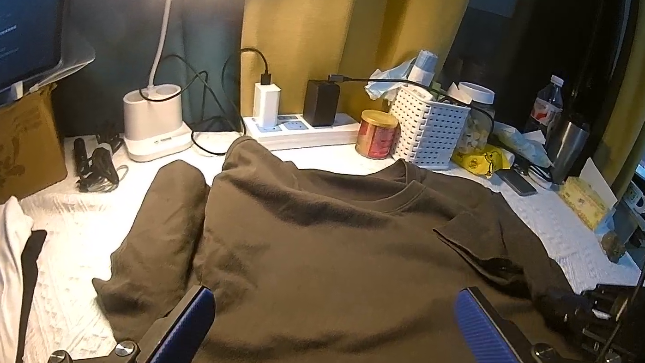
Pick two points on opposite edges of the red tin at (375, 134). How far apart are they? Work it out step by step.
Actual size ≈ 5.9 cm
Edge pixels: (357, 131), (395, 139)
Apparent size = √((395 - 357)² + (139 - 131)²) = 39 px
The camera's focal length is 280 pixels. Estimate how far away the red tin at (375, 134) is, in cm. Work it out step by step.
Distance from the camera = focal length · actual size / apparent size = 280 · 5.9 / 39 = 42.4 cm
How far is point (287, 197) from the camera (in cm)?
27.6
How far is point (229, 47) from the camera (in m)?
0.338
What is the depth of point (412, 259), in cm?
27.4
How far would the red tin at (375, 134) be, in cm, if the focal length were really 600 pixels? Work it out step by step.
Distance from the camera = focal length · actual size / apparent size = 600 · 5.9 / 39 = 90.8 cm
